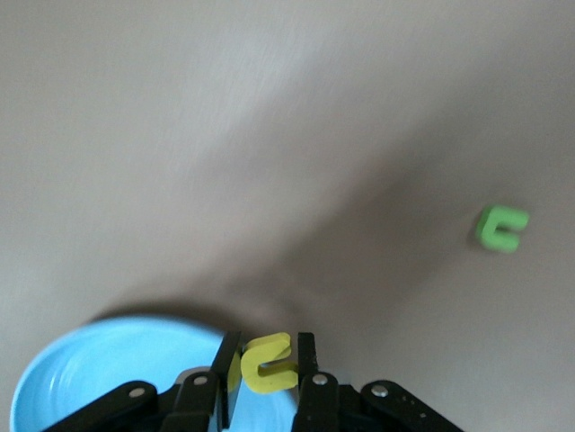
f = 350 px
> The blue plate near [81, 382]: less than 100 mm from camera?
no
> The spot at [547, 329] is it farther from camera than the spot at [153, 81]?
yes
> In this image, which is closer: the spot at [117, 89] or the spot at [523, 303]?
the spot at [117, 89]
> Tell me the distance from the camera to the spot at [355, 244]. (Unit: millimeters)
about 213 mm
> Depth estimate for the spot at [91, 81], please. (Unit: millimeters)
about 190 mm
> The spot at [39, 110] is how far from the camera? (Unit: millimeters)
about 195 mm
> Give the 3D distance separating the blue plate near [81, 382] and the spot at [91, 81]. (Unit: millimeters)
about 198 mm
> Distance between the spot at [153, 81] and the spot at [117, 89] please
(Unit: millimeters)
about 21 mm
